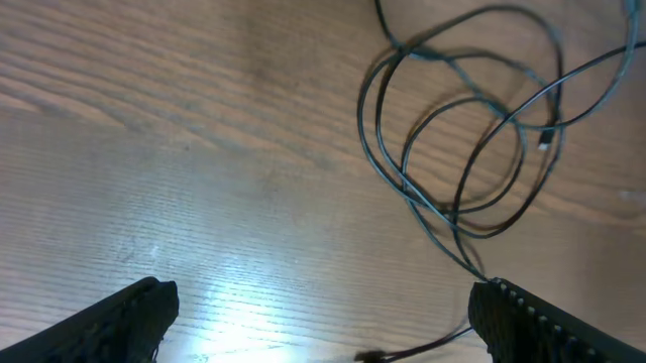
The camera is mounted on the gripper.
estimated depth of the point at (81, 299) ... 27.5 cm
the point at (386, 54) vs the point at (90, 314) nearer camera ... the point at (90, 314)
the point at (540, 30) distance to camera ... 34.9 cm
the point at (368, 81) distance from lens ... 30.8 cm
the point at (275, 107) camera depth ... 29.3 cm
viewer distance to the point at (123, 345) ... 7.6 cm
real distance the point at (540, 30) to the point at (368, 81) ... 20.7 cm
